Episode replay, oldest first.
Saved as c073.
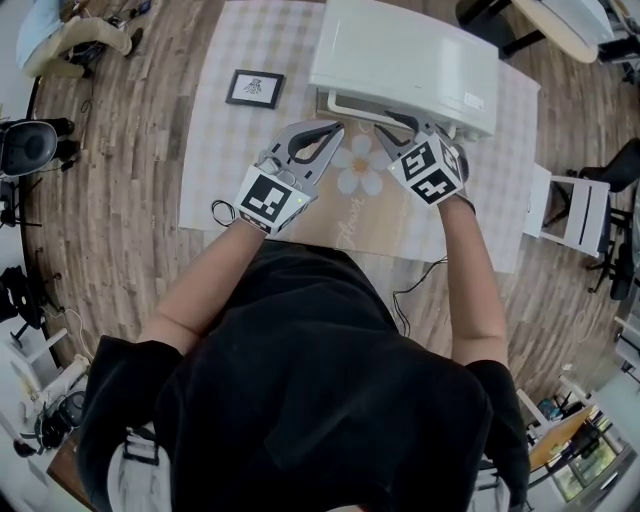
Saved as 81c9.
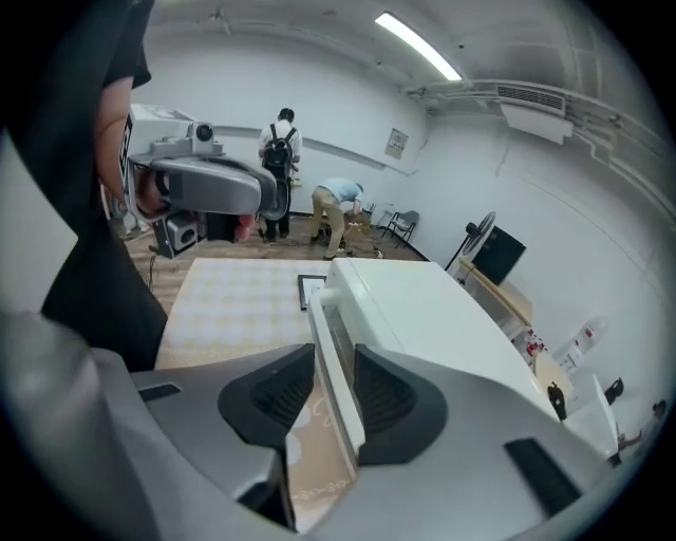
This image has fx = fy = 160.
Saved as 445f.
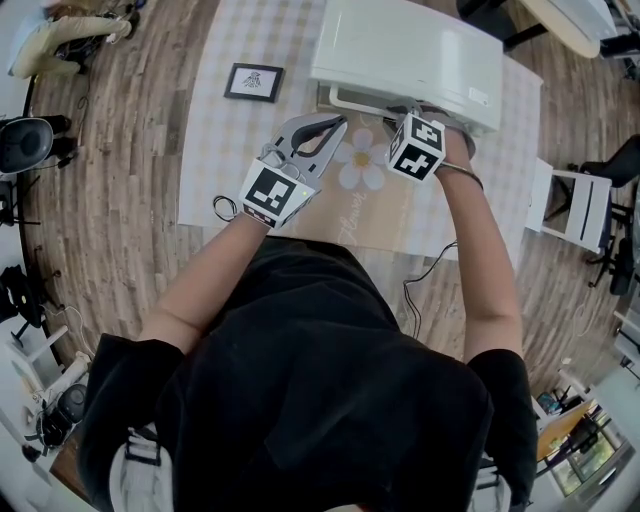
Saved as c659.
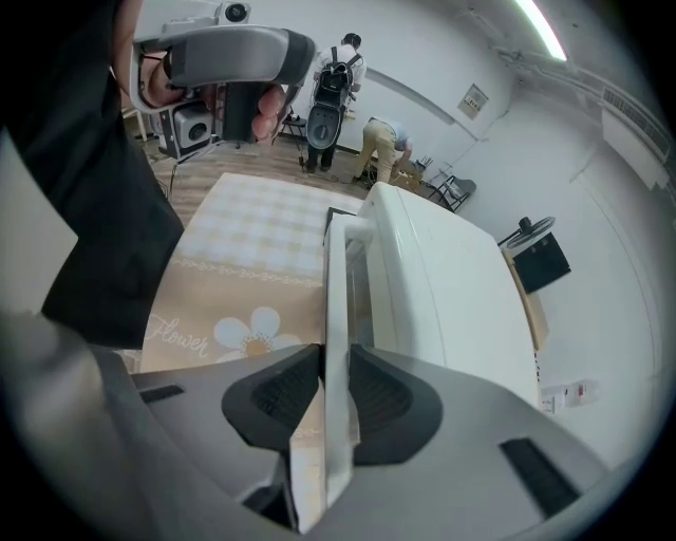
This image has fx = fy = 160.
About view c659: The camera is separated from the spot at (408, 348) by 0.10 meters.
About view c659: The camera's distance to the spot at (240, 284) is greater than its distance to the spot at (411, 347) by 0.23 meters.
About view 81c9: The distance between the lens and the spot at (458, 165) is 2.15 meters.
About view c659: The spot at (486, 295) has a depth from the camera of 0.12 meters.
